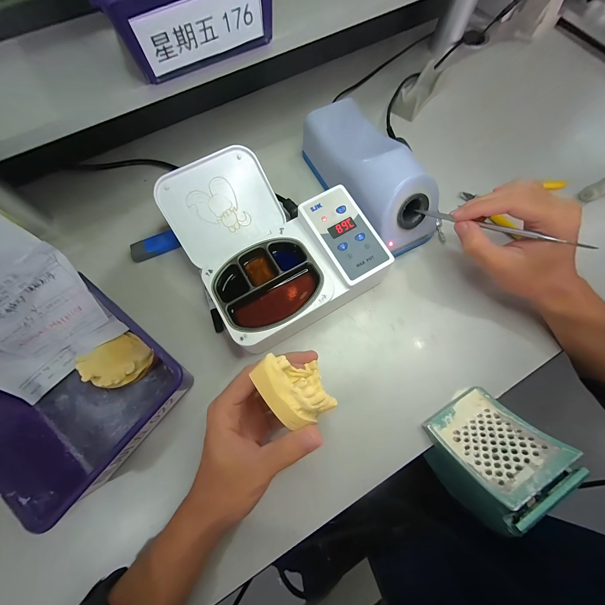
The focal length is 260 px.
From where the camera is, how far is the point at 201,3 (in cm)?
21.3

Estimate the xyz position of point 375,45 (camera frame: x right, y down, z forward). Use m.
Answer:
(0.145, -0.508, 0.510)

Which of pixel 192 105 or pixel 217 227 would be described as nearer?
pixel 217 227

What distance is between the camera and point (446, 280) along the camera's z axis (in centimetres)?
33.0

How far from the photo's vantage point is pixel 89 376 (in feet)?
0.861

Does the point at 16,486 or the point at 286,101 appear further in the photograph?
the point at 286,101

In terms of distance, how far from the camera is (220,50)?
0.802ft

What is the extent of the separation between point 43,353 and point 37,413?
0.204ft

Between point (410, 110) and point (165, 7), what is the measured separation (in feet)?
1.157

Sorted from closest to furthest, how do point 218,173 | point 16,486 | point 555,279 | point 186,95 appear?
1. point 16,486
2. point 555,279
3. point 218,173
4. point 186,95

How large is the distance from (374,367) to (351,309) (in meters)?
0.072

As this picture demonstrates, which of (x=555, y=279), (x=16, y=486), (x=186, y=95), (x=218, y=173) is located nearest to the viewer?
(x=16, y=486)

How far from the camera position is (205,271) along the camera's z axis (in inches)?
10.90

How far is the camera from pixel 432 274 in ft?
1.089

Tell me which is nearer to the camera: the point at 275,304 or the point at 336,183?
the point at 275,304

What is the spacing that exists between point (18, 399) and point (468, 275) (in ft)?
1.733

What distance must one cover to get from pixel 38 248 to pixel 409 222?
1.209 ft

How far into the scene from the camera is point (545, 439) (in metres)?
0.220

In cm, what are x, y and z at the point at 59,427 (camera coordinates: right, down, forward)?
(-25.6, 13.2, 27.3)

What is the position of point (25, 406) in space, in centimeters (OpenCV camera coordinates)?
(-28.7, 10.8, 26.8)

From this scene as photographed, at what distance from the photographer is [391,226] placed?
292 millimetres

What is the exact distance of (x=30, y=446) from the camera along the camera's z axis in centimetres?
24.3

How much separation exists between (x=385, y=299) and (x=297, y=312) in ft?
0.395
